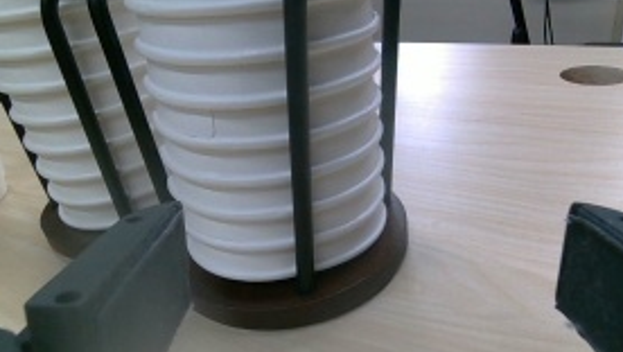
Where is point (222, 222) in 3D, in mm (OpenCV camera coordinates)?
(-32, 17, 176)

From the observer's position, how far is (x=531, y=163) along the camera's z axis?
0.877 ft

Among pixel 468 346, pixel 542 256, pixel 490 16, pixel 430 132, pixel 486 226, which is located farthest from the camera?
pixel 490 16

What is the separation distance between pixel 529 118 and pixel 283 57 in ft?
0.763

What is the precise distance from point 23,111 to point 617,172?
288 millimetres

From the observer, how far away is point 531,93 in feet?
1.174

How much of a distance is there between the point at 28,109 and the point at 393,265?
0.171 m

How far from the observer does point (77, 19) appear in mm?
197

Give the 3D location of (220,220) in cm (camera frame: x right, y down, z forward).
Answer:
(-3.2, 1.6, 17.5)

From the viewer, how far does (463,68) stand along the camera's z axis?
0.431m

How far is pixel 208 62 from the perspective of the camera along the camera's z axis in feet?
0.486

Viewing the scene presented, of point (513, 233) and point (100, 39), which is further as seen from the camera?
point (513, 233)

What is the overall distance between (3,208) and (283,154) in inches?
9.19

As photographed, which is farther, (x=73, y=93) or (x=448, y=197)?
(x=448, y=197)

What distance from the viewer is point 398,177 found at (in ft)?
0.904

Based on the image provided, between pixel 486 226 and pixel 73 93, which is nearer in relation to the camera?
pixel 73 93

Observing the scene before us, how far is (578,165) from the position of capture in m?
0.259

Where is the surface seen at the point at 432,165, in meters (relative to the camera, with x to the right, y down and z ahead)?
(0.070, -0.006, 0.281)

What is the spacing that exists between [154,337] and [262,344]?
0.099 metres

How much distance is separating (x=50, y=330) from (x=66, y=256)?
0.661 ft

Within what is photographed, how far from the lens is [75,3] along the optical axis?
19.4 cm

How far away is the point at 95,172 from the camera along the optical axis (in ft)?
0.740

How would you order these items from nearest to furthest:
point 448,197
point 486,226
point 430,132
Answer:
1. point 486,226
2. point 448,197
3. point 430,132
